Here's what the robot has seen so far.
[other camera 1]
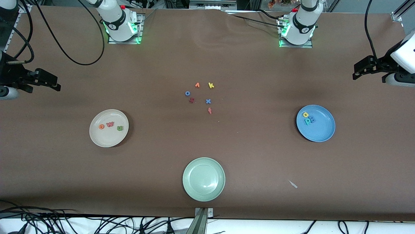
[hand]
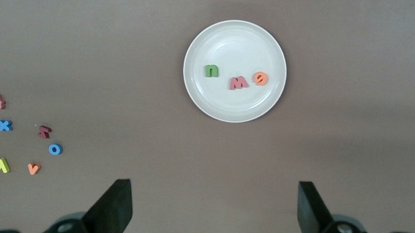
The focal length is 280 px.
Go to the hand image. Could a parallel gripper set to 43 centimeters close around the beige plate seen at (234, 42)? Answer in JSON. {"value": true}
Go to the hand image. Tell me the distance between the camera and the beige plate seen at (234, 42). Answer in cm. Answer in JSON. {"value_cm": 55.3}
